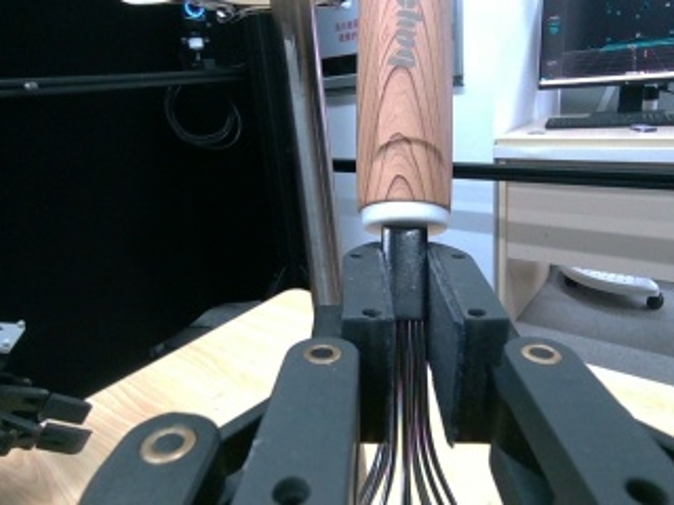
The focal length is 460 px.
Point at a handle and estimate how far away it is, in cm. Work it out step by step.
Position in the image: (403, 26)
Opposite edges: (359, 115), (451, 115)
Apparent size = 451 - 359 = 92 px
True size ≈ 2.3 cm
Distance from the camera = focal length · true size / apparent size = 460 · 2.3 / 92 = 11.5 cm
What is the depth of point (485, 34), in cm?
138.3
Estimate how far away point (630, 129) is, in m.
1.366
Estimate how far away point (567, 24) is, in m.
1.577
